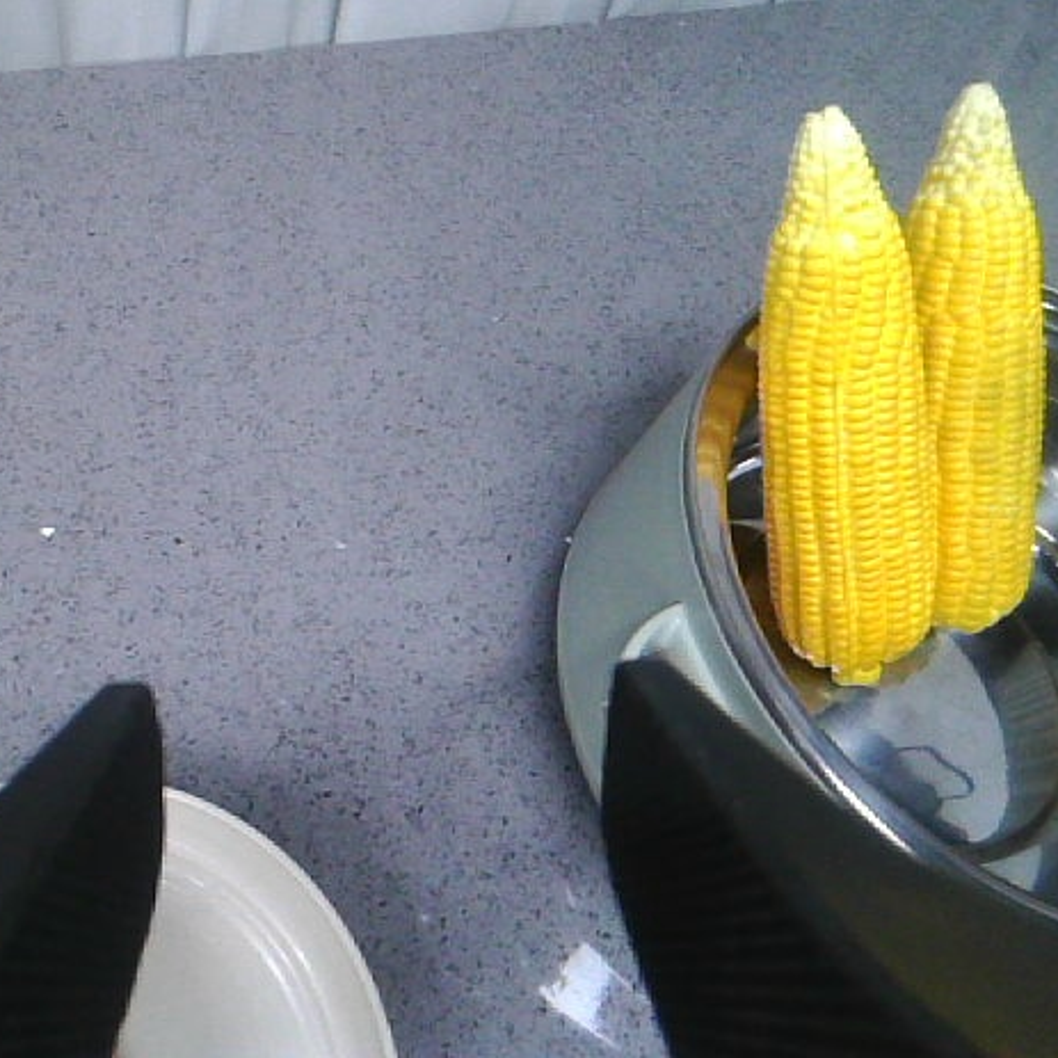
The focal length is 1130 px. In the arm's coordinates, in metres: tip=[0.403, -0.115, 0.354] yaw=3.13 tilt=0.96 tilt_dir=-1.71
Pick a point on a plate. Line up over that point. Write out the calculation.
Plate: pixel (254, 967)
Spot straight below the gripper: (193, 1031)
Offset right in the picture ≈ 0.017 m
Offset up in the picture ≈ 0.017 m
Picture right, in the arm's axes = (cos(yaw), sin(yaw)) = (cos(3.13), sin(3.13)) = (-1.000, 0.012)
Picture up, in the arm's axes = (-sin(yaw), cos(yaw)) = (-0.012, -1.000)
Move = offset right × picture right + offset up × picture up = 0.017 × (-1.000, 0.012) + 0.017 × (-0.012, -1.000) = (-0.017, -0.017) m
Target = tip + move = (0.403, -0.115) + (-0.017, -0.017) = (0.386, -0.132) m
Length of the move = √((-0.017)² + (-0.017)²) = 0.024 m
Already lined up (within 0.02 m)? 0.024 ≥ 0.02, so no
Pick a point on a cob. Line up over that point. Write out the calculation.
Cob: pixel (970, 222)
Spot straight below the gripper: (193, 1031)
Offset right in the picture ≈ 0.206 m
Offset up in the picture ≈ 0.212 m
Picture right, in the arm's axes = (cos(yaw), sin(yaw)) = (cos(3.13), sin(3.13)) = (-1.000, 0.012)
Picture up, in the arm's axes = (-sin(yaw), cos(yaw)) = (-0.012, -1.000)
Move = offset right × picture right + offset up × picture up = 0.206 × (-1.000, 0.012) + 0.212 × (-0.012, -1.000) = (-0.209, -0.210) m
Target = tip + move = (0.403, -0.115) + (-0.209, -0.210) = (0.194, -0.325) m
Length of the move = √((-0.209)² + (-0.210)²) = 0.296 m
Already lined up (within 0.02 m)? 0.296 ≥ 0.02, so no
